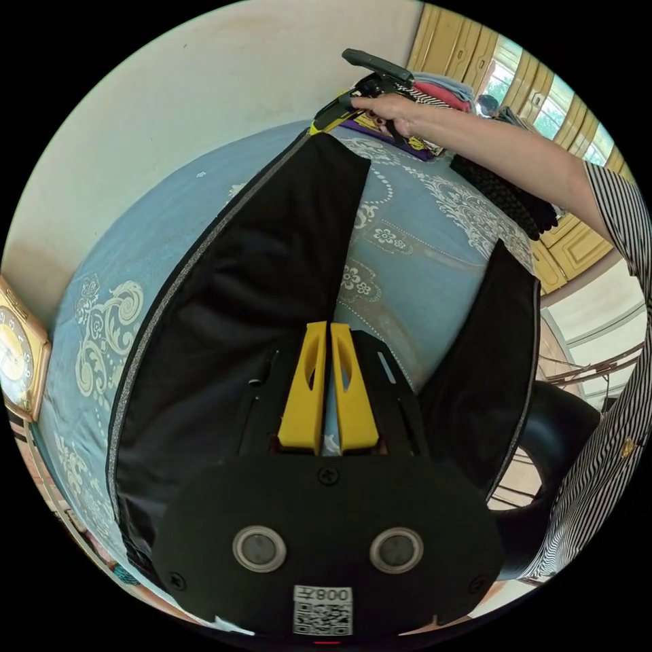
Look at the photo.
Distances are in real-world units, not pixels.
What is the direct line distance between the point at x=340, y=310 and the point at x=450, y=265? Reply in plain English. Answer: The estimated distance from the point at x=450, y=265 to the point at x=340, y=310 is 23.7 cm.
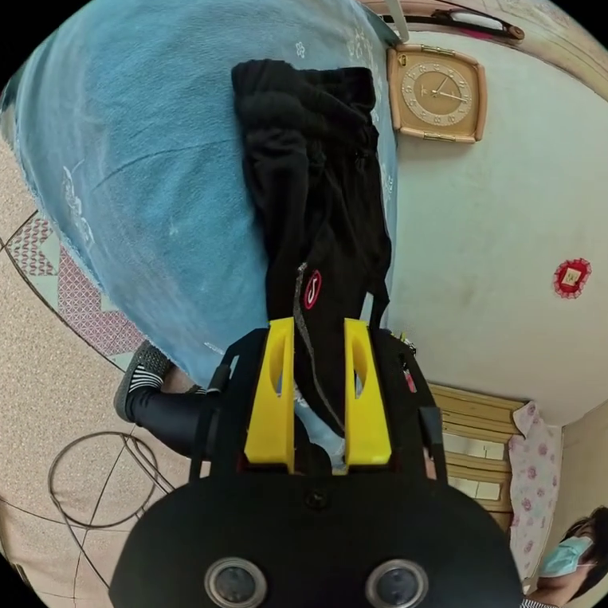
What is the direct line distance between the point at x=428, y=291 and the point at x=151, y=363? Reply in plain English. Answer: The estimated distance from the point at x=151, y=363 to the point at x=428, y=291 is 159.0 cm.
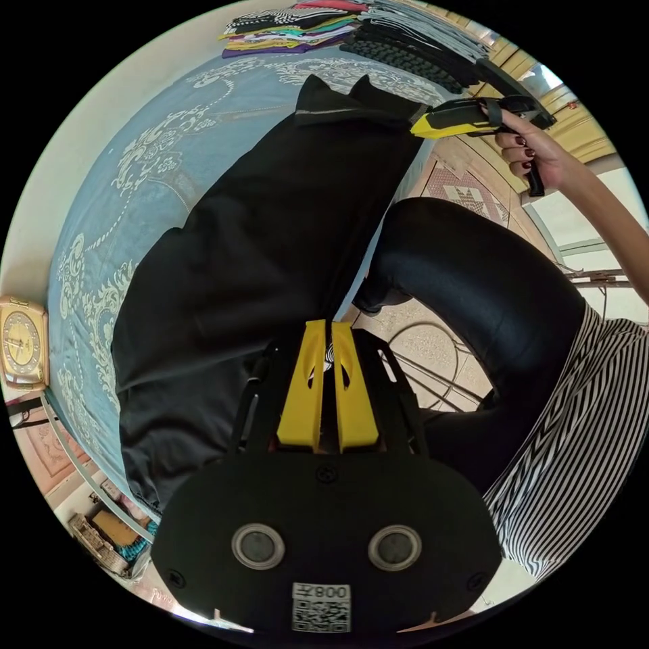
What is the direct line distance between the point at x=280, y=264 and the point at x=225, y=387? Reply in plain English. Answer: The estimated distance from the point at x=225, y=387 to the point at x=280, y=264 is 17.3 cm.
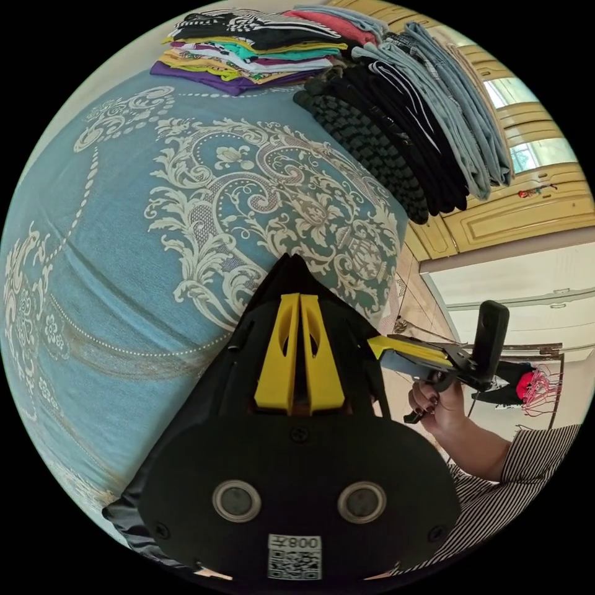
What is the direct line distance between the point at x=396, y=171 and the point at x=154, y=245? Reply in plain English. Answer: The estimated distance from the point at x=154, y=245 to the point at x=396, y=171 is 45.8 cm.
